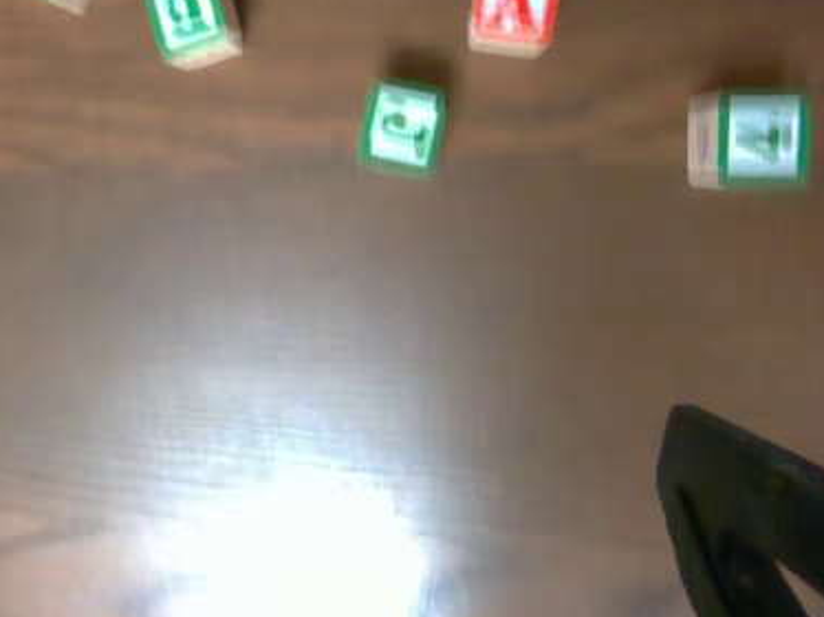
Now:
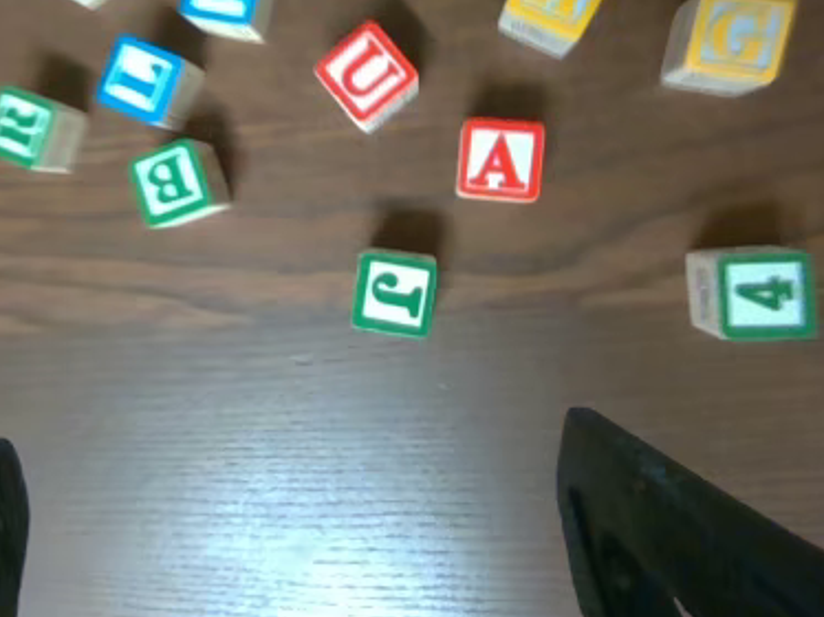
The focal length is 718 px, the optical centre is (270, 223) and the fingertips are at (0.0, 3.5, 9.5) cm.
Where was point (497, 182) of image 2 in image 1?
[511, 25]
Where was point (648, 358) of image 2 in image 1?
[646, 210]
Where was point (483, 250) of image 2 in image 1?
[490, 102]
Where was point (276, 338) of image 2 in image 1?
[282, 182]
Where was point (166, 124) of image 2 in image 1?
out of view
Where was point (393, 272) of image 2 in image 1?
[401, 112]
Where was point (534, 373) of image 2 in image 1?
[535, 221]
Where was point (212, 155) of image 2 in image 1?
out of view
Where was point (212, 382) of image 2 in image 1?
[217, 225]
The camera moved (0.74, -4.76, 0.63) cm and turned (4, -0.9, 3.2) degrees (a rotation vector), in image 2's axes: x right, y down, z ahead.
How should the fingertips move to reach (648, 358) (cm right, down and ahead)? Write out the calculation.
In image 1: (646, 210)
Lens distortion: small
Corrected for the turn = (646, 210) rotated by (-4, 0.9, -3.2) degrees = (661, 239)
Shift in y = 239 - 358 = -119 px
Pixels from centre = 239 - 223 = 16 px
Depth = (focal length · move down - pixels from centre · move ahead) / shift = (718 · (-4.76) - 16 · 0.63) / (-119) = (-3417.68 - 10.08) / (-119) = -3427.76 / (-119) = 28.8 cm
Right of the camera ≈ 15.3 cm
Down from the camera ≈ 5.5 cm
Offset = (right, down, depth) - fingertips = (15.3, 5.5, 28.8) - (0.0, 3.5, 9.5) = (15.3, 2.0, 19.3) cm
Is that point where the fingertips would close? no
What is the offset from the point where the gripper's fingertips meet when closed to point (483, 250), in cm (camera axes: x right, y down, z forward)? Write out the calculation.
In image 1: (490, 102)
Lens distortion: small
Corrected for the turn = (490, 102) rotated by (-4, 0.9, -3.2) degrees = (494, 140)
Shift in y = 140 - 250 = -110 px
Pixels from centre = 140 - 223 = -83 px
Depth = (focal length · move down - pixels from centre · move ahead) / shift = (718 · (-4.76) - (-83) · 0.63) / (-110) = (-3417.68 - (-52.29)) / (-110) = -3365.39 / (-110) = 30.6 cm
Right of the camera = (x - centre x) · depth / focal length = (483 - 270) · 30.6 / 718 = 9.1 cm
Down from the camera = (y - centre y) · depth / focal length = (250 - 223) · 30.6 / 718 = 1.2 cm
Offset = (right, down, depth) - fingertips = (9.1, 1.2, 30.6) - (0.0, 3.5, 9.5) = (9.1, -2.3, 21.1) cm
Is that point where the fingertips would close? no
